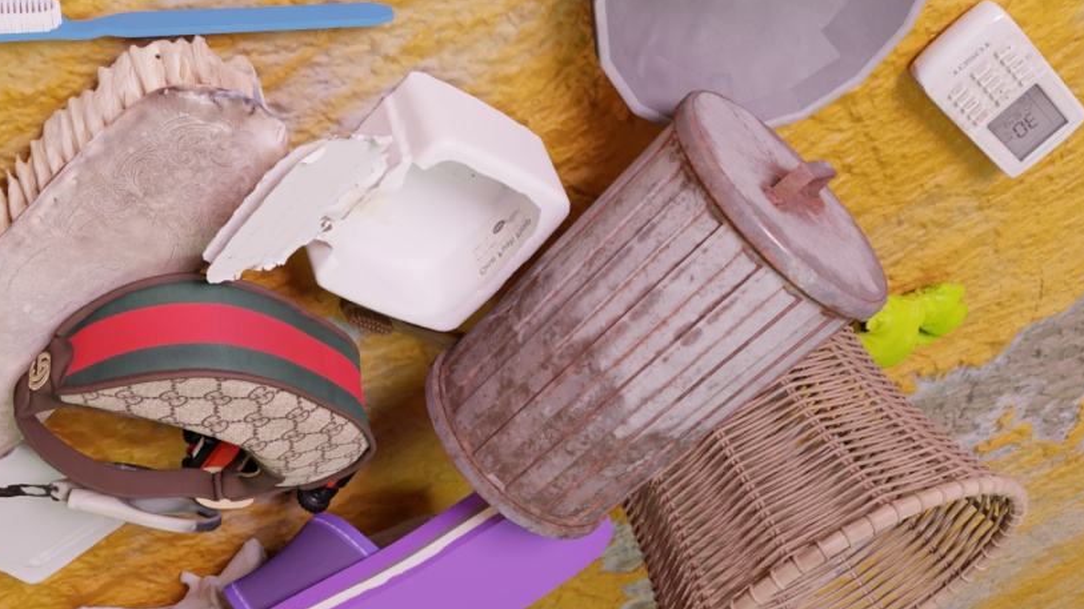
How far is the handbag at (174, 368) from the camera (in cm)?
57.7
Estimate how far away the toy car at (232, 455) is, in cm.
68.6
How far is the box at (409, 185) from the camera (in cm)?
56.6
